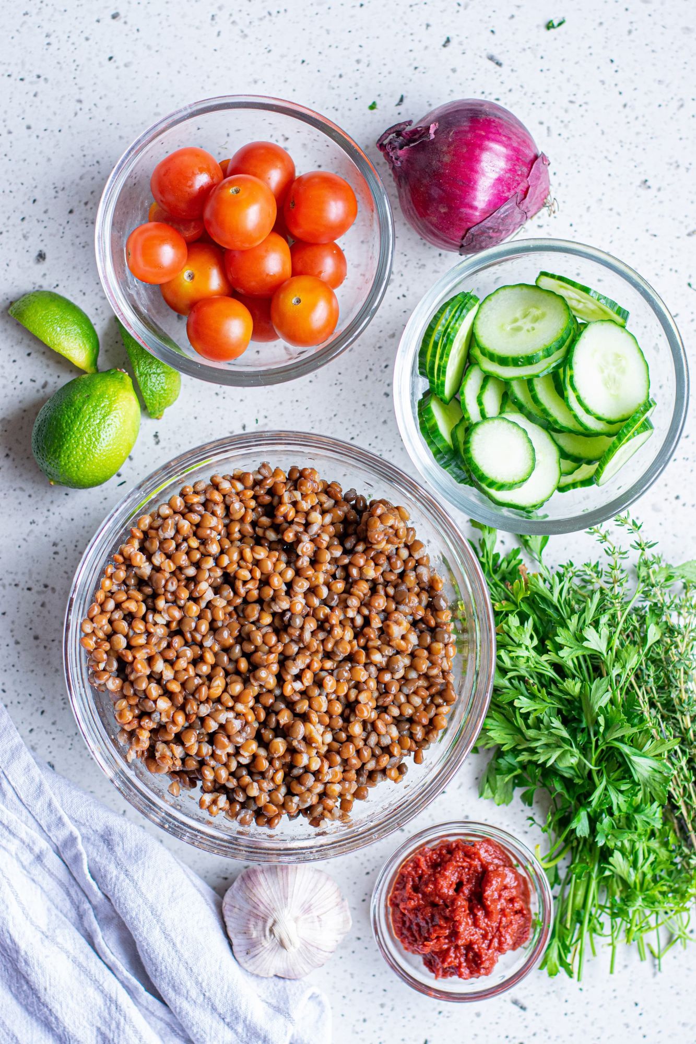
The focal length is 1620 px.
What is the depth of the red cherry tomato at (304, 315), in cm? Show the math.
Edges: (304, 275), (304, 347)
Actual size ≈ 3.1 cm
Apparent size = 347 − 275 = 72 px
Depth = focal length × actual size ÷ apparent size = 1620 × 3.1 ÷ 72 = 69.8 cm
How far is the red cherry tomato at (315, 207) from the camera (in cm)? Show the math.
Edges: (282, 207), (358, 207)
Actual size ≈ 3.3 cm
Apparent size = 358 − 282 = 76 px
Depth = focal length × actual size ÷ apparent size = 1620 × 3.3 ÷ 76 = 70.3 cm
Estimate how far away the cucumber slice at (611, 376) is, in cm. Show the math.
Edges: (605, 321), (605, 430)
Actual size ≈ 4.8 cm
Apparent size = 430 − 321 = 109 px
Depth = focal length × actual size ÷ apparent size = 1620 × 4.8 ÷ 109 = 71.3 cm
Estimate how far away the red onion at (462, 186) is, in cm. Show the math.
Edges: (401, 210), (543, 153)
Actual size ≈ 6.7 cm
Apparent size = √((543 − 401)² + (210 − 153)²) = 153 px
Depth = focal length × actual size ÷ apparent size = 1620 × 6.7 ÷ 153 = 70.9 cm
